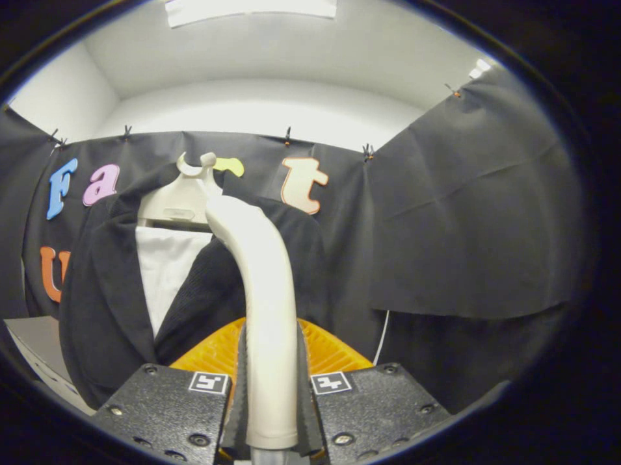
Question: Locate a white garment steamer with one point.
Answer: column 262, row 291

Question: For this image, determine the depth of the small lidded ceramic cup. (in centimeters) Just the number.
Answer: no small lidded ceramic cup in this image

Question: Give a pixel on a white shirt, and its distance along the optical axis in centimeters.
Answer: column 165, row 271, 21.0 centimeters

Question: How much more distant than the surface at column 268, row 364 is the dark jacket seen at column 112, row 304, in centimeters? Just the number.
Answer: 7.3

